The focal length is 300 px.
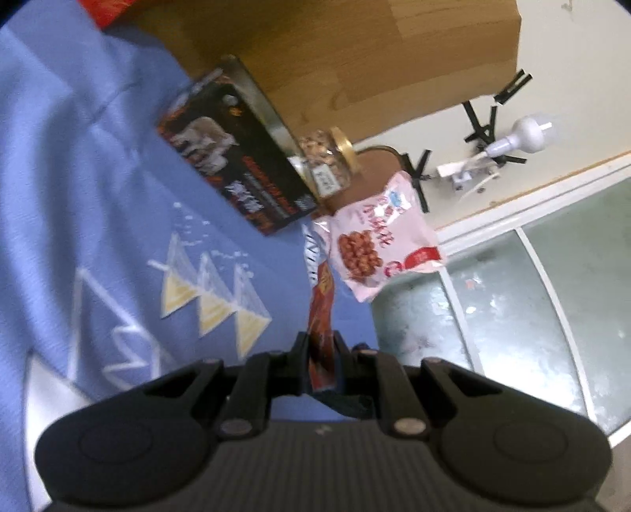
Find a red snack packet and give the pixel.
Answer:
(320, 311)

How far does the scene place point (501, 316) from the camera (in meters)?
0.673

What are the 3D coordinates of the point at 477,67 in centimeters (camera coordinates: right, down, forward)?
(27.9, -36.6, 37.9)

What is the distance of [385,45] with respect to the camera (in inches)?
13.66

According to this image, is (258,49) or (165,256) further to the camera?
(258,49)

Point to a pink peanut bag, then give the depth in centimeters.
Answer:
[381,240], 60.0 centimeters

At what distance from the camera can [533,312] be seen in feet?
2.075

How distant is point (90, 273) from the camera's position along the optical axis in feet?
0.412

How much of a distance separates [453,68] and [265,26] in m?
0.321

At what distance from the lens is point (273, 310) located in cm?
31.5

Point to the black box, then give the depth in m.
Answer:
[237, 173], 0.289 m

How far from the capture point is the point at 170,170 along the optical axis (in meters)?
0.226

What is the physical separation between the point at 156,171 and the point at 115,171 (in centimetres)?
4.9

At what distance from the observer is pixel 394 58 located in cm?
36.8

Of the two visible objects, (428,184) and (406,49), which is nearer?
(406,49)

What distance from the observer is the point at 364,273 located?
63.8 centimetres

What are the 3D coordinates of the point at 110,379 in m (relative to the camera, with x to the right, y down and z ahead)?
(-0.111, 0.057, 0.115)

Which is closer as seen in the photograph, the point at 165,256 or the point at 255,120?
the point at 165,256

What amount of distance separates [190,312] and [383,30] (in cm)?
45.3

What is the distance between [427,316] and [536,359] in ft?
1.105

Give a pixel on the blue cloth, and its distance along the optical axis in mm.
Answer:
(79,189), 127 mm
